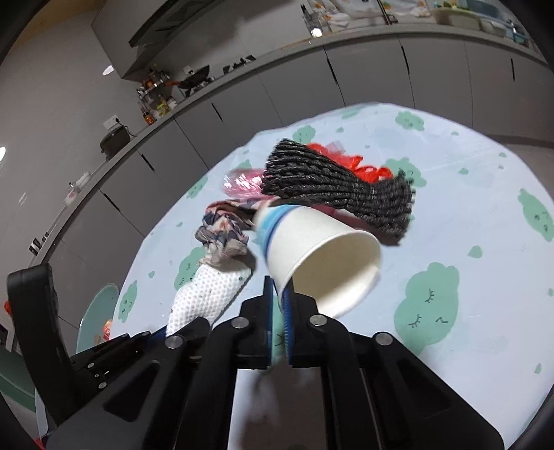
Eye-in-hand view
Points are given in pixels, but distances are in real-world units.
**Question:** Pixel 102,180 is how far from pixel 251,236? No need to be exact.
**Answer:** Approximately 1297 mm

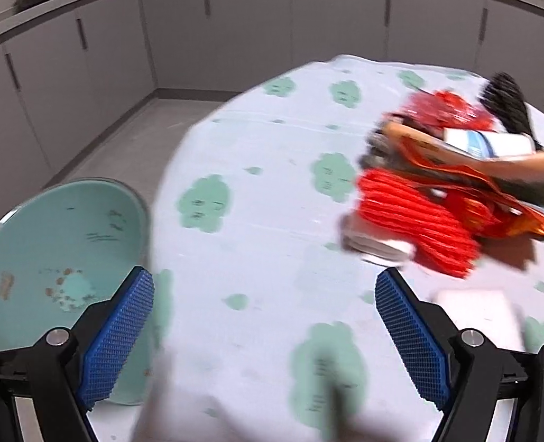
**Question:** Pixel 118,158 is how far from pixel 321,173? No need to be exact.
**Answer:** Approximately 1349 mm

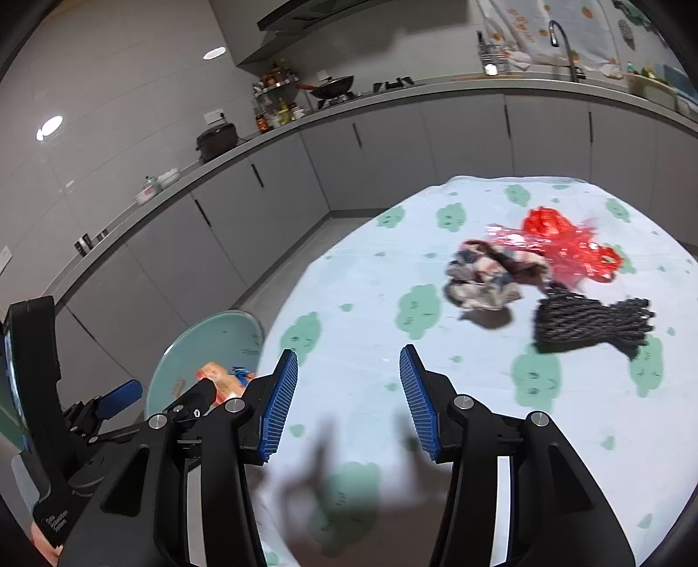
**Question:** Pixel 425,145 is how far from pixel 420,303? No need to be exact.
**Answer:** Approximately 1264 mm

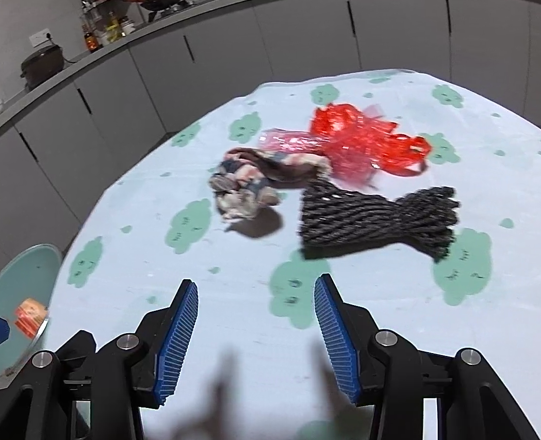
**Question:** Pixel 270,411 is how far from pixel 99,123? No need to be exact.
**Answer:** Approximately 1601 mm

